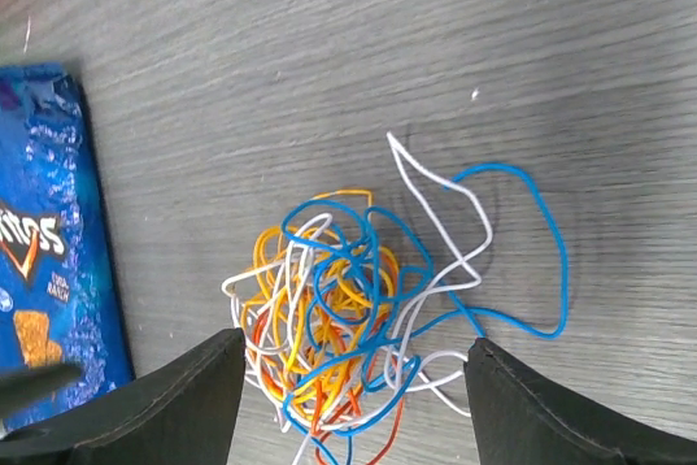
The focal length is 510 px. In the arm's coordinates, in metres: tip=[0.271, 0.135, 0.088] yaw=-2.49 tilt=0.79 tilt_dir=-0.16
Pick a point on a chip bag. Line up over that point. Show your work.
Chip bag: pixel (18, 159)
Where the gripper would land: (459, 279)
Gap right in the image ≈ -0.285 m
Gap up in the image ≈ 0.034 m
Image right, in the arm's axes = (cos(yaw), sin(yaw)) = (cos(-2.49), sin(-2.49)) = (-0.795, -0.606)
Image up, in the arm's axes = (-sin(yaw), cos(yaw)) = (0.606, -0.795)
Move = gap right × image right + gap up × image up = -0.285 × (-0.795, -0.606) + 0.034 × (0.606, -0.795) = (0.247, 0.146) m
Goal = tip + move = (0.271, 0.135) + (0.247, 0.146) = (0.518, 0.281) m
Length of the move = √(0.247² + 0.146²) = 0.287 m
Lined up already (within 0.02 m)? 0.287 ≥ 0.02, so no
